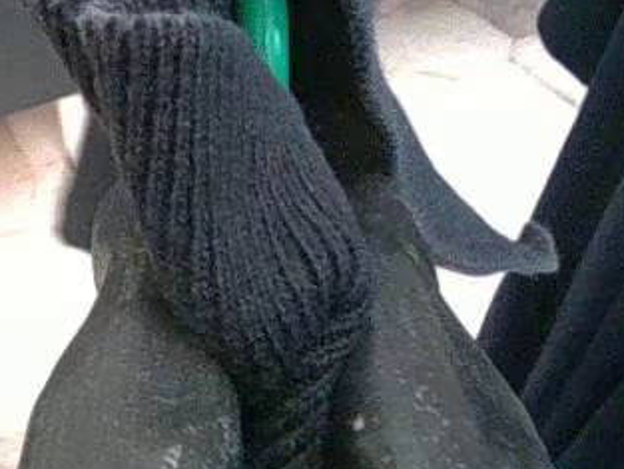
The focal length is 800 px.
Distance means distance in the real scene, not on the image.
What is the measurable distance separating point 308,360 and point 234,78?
22 millimetres

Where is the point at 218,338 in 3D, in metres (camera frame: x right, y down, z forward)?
(-0.007, 0.008, 0.060)

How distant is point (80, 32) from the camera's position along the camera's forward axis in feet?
0.193

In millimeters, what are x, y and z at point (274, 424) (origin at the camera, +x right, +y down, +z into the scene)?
(-3, 14, 62)

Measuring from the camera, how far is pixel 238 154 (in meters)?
0.060

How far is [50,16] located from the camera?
0.200 ft

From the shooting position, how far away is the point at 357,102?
8.8 centimetres

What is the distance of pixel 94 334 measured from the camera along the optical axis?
0.063m

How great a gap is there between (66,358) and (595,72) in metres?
0.453

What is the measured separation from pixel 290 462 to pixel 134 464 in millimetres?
13

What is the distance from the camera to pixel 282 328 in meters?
0.061

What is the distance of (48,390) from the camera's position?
0.062m

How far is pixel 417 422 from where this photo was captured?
0.059 meters

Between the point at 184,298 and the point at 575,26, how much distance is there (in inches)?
18.52

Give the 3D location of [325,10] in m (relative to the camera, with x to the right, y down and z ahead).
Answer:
(0.001, -0.023, 0.082)

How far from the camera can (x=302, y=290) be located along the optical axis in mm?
62

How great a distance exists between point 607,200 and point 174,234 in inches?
17.03
